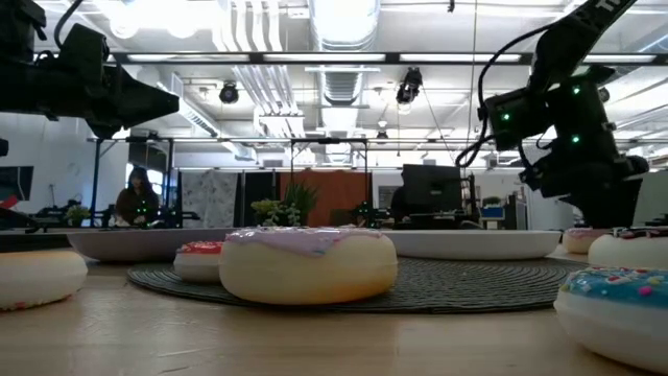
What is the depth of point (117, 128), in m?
0.509
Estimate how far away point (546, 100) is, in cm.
45.3
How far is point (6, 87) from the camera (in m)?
0.368
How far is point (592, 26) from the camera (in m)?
0.421
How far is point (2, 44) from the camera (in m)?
0.379
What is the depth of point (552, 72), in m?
0.424
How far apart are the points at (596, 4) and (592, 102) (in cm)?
12.8
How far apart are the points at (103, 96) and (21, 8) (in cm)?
15.7
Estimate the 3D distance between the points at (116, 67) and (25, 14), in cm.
11.4
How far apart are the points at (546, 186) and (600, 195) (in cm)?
5.6
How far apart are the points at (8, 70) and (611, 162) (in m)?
0.687
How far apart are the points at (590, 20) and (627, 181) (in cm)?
21.1
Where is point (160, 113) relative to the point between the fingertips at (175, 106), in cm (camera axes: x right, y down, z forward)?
-2.0, 1.1, -0.2
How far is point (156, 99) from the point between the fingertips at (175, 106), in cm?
3.1
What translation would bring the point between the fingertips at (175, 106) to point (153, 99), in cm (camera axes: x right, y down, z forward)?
-1.4, -0.1, -3.0
